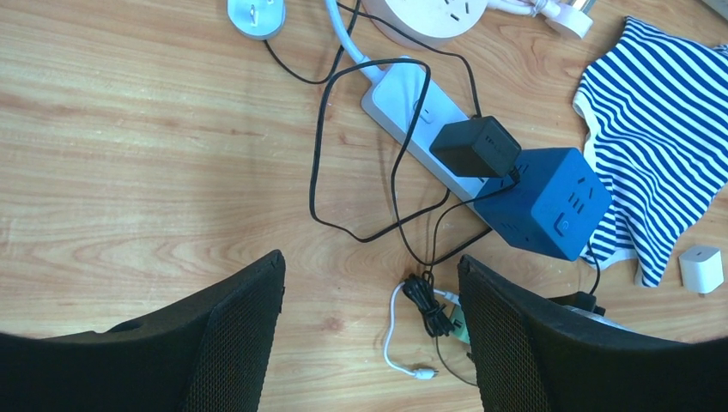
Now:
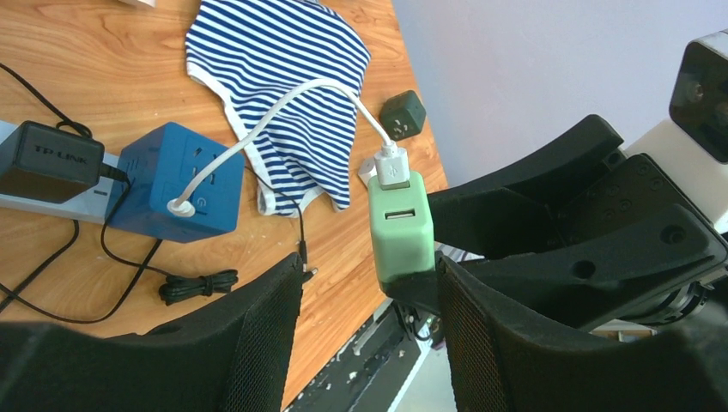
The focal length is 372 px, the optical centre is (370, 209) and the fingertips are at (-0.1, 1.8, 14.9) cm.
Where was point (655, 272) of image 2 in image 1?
out of view
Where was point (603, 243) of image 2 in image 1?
out of view
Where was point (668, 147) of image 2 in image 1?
out of view
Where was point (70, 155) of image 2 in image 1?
[500, 150]
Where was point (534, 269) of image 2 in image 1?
out of view
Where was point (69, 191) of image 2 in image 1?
[477, 173]
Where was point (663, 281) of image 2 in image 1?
out of view
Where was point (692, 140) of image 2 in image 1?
out of view
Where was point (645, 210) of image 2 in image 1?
out of view
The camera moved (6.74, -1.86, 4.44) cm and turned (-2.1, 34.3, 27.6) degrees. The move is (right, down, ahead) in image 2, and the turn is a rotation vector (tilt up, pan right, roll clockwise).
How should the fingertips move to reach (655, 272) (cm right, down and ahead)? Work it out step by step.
Same point in image 1: out of view, so can't triangulate
Estimated depth ≈ 13.6 cm
Right of the camera ≈ 10.6 cm
Down from the camera ≈ 2.3 cm
From the fingertips = (right, down, depth) - fingertips = (10.6, 2.3, 13.6) - (-0.1, 1.8, 14.9) = (10.7, 0.5, -1.3) cm
Between the fingers? no
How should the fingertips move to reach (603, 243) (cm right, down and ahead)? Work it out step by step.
Same point in image 1: out of view, so can't triangulate
Estimated depth ≈ 14.8 cm
Right of the camera = (x - centre x) * depth / focal length = (603 - 370) * 14.8 / 372 = 9.3 cm
Down from the camera = (y - centre y) * depth / focal length = (243 - 209) * 14.8 / 372 = 1.4 cm
From the fingertips = (right, down, depth) - fingertips = (9.3, 1.4, 14.8) - (-0.1, 1.8, 14.9) = (9.4, -0.4, -0.1) cm
Between the fingers? no
